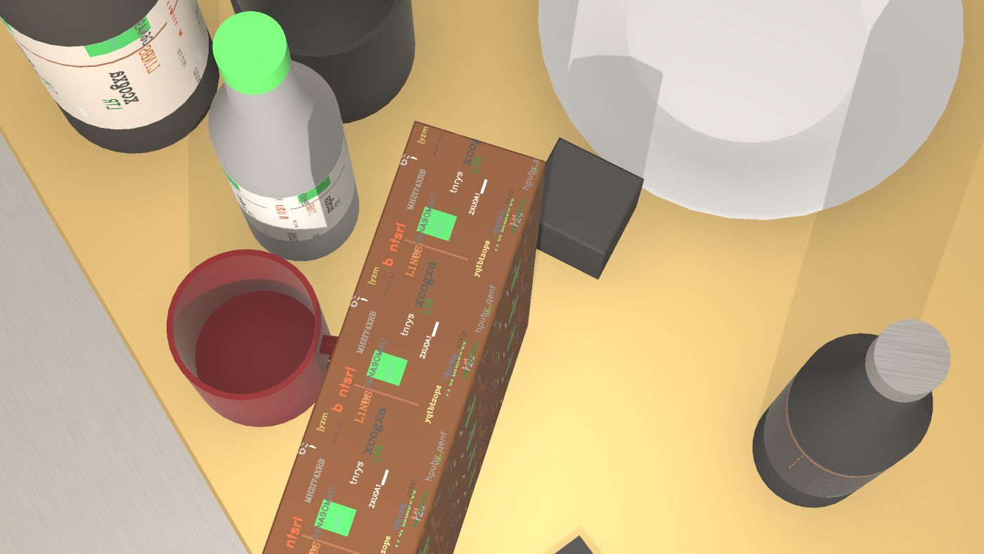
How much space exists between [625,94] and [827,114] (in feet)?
0.354

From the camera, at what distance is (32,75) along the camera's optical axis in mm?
999

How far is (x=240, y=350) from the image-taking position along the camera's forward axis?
95.8 cm

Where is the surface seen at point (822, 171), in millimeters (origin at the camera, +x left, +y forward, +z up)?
(-173, 973, 55)

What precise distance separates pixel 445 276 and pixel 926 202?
38.9cm

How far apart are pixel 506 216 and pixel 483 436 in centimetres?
21.1

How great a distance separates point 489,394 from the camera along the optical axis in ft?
2.668

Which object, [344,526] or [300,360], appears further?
[300,360]

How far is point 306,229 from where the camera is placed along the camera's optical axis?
91.8 cm

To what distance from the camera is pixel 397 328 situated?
68.0 centimetres

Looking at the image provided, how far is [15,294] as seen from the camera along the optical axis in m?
1.756

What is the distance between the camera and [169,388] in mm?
957

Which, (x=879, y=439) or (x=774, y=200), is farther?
(x=774, y=200)

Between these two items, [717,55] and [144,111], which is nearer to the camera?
[144,111]

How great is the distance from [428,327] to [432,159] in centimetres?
6.5

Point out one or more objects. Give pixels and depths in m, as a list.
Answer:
- block (584,207): 0.928 m

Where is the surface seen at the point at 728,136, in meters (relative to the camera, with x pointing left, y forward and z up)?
(-0.125, 0.988, 0.074)

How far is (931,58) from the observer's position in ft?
3.231
